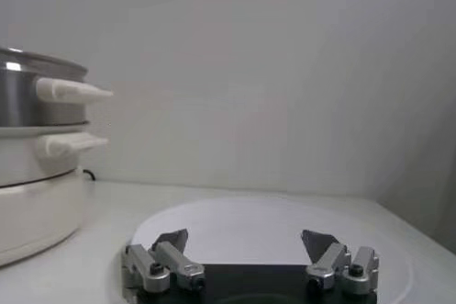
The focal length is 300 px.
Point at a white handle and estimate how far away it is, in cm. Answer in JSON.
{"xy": [56, 90], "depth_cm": 30.5}
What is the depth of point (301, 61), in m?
0.629
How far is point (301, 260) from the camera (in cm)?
36.8
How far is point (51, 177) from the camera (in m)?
0.345
